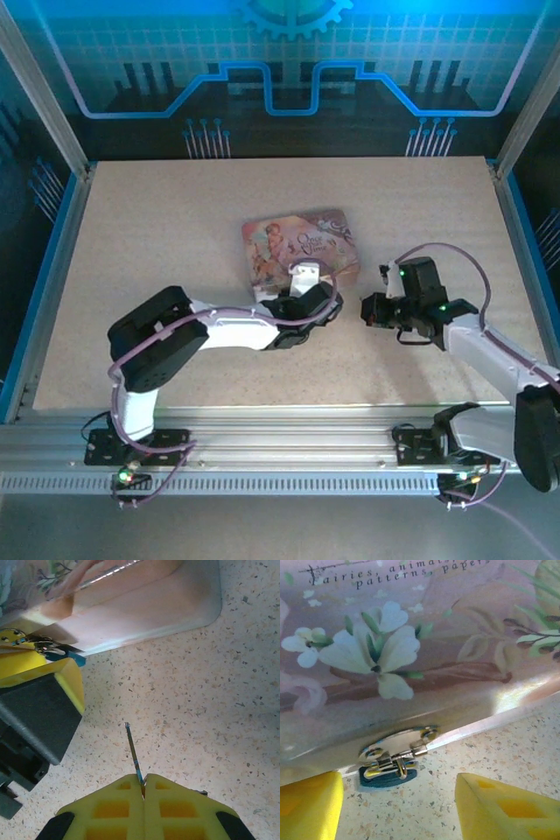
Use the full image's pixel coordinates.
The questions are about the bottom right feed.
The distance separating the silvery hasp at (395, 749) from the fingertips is 3 cm.
